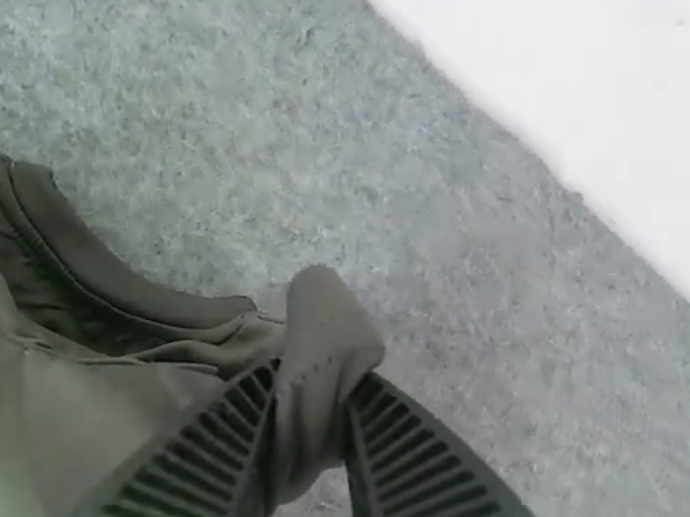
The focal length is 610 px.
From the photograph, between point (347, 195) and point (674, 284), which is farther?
point (674, 284)

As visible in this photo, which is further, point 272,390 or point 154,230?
point 154,230

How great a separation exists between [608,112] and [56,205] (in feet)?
0.94

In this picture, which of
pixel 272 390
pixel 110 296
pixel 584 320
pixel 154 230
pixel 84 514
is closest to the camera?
pixel 84 514

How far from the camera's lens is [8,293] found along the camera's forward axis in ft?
0.80

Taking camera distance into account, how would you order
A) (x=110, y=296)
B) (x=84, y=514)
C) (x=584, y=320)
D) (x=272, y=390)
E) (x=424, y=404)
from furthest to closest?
(x=584, y=320)
(x=424, y=404)
(x=110, y=296)
(x=272, y=390)
(x=84, y=514)

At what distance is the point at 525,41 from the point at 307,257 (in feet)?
0.55

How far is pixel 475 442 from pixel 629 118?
0.20 metres

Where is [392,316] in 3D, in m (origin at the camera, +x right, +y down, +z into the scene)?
(0.026, 0.032, 0.330)

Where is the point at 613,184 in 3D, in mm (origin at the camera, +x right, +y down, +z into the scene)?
(168, -46, 377)

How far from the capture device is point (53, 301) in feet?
0.83

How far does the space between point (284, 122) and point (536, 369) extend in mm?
205

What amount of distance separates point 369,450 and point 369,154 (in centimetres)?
25.5

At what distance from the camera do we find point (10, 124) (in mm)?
274

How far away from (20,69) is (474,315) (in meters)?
0.26

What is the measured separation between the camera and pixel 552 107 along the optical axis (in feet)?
1.16

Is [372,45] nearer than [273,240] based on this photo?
No

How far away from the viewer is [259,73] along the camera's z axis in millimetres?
323

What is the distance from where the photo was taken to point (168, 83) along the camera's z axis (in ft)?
0.99

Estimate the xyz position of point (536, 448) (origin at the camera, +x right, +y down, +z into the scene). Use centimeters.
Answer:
(11.2, 11.2, 35.3)

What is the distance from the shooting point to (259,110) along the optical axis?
0.32 meters

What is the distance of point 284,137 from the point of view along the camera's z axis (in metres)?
0.32

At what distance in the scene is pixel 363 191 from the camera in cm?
33.5
